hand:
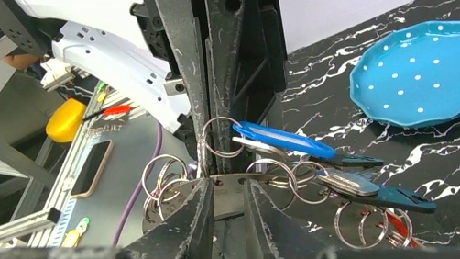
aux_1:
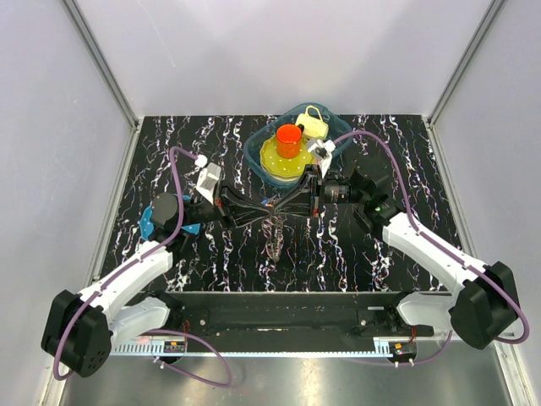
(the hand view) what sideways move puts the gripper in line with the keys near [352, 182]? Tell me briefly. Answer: That's 0.052 m to the right.
